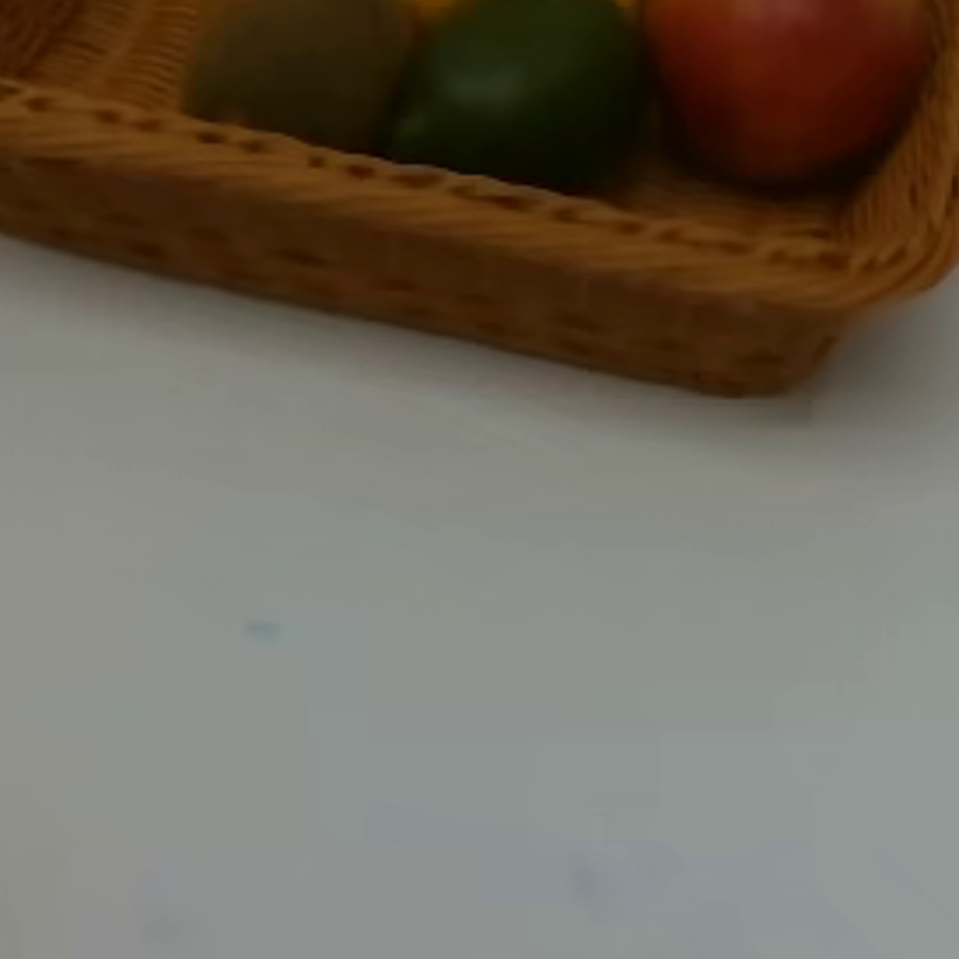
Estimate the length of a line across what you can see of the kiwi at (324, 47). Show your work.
Real size ≈ 5.1 cm
Opposite edges: (213, 24), (404, 64)
Apparent size = √((404 − 213)² + (64 − 24)²) = 195 px
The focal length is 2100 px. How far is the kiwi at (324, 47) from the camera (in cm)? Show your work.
Depth = focal length × real size / apparent size = 2100 × 5.1 / 195 = 54.9 cm
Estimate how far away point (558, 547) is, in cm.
52.0
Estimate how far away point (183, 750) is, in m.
0.466
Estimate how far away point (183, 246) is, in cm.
55.2
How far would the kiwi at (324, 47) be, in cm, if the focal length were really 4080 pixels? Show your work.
Depth = focal length × real size / apparent size = 4080 × 5.1 / 195 = 106.7 cm
